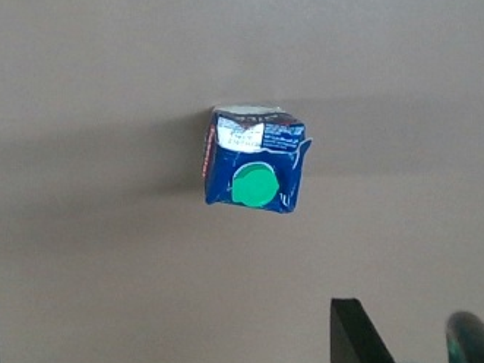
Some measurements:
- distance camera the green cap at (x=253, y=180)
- 16.0 in
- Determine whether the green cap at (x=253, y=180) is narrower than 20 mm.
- no
